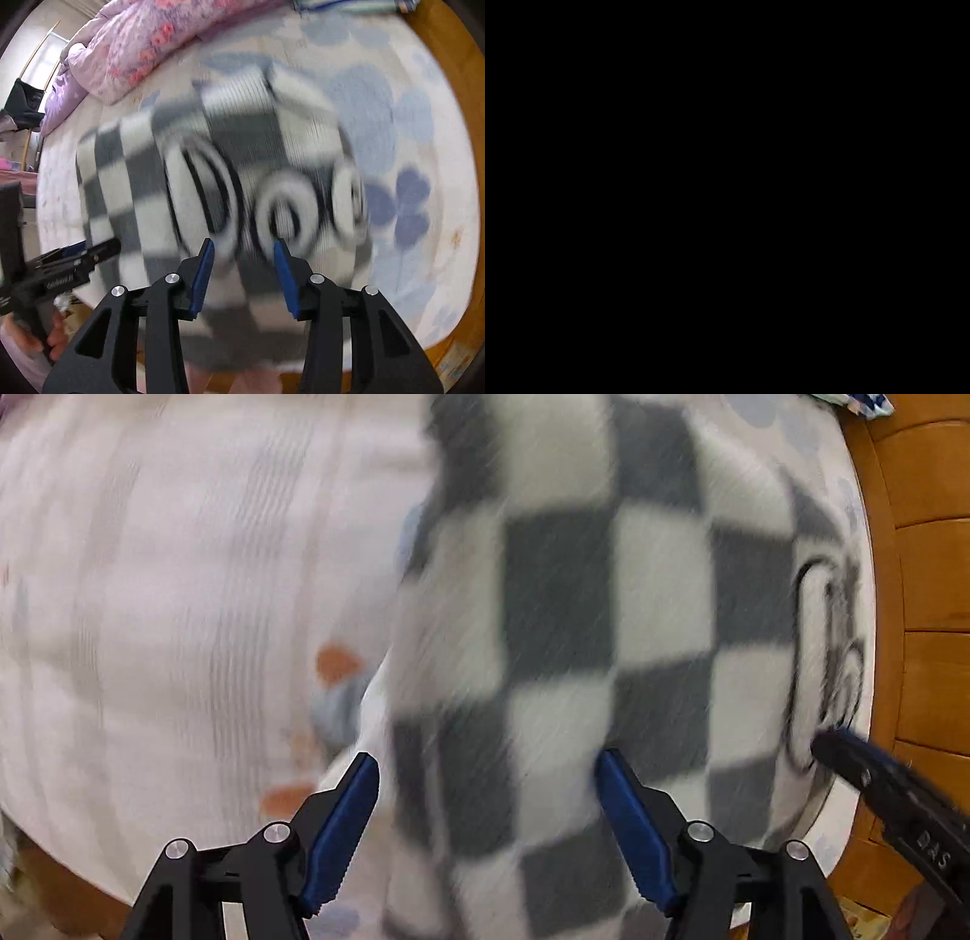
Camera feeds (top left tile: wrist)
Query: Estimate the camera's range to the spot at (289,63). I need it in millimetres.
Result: 267 millimetres.
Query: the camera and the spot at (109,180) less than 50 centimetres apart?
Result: Yes.
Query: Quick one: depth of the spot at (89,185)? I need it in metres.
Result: 0.206 metres.
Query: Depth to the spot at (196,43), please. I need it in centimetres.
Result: 32.9 centimetres.
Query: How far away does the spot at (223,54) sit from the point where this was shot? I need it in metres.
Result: 0.304 metres.
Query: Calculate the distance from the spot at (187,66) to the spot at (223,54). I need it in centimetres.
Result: 8.9 centimetres.
